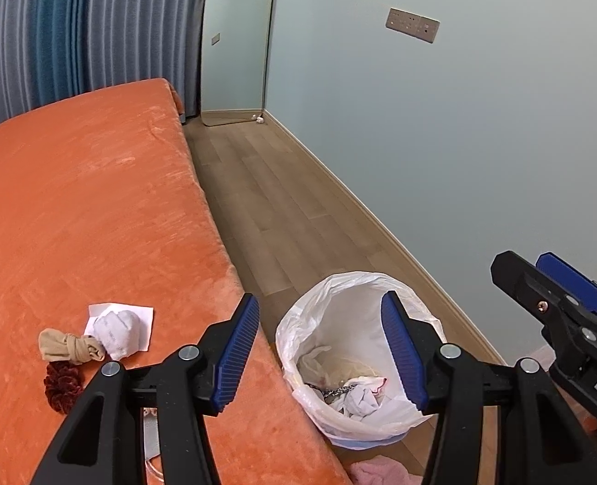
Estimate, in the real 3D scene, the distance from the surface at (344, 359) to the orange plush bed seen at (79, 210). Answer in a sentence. It's about 65.5 cm.
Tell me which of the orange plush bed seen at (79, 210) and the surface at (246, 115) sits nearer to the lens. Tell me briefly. Going with the orange plush bed seen at (79, 210).
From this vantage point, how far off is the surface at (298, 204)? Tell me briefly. Somewhere near 138.2 cm.
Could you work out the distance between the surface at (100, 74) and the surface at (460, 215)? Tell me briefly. Roughly 213.2 cm in a straight line.
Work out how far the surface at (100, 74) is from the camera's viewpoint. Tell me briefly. Approximately 123.8 cm.
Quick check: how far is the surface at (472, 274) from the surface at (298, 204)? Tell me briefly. Just about 86.0 cm.
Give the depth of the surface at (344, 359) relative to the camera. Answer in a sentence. The camera is 54.0 cm from the surface at (344, 359).
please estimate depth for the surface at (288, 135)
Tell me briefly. About 177.5 cm from the camera.
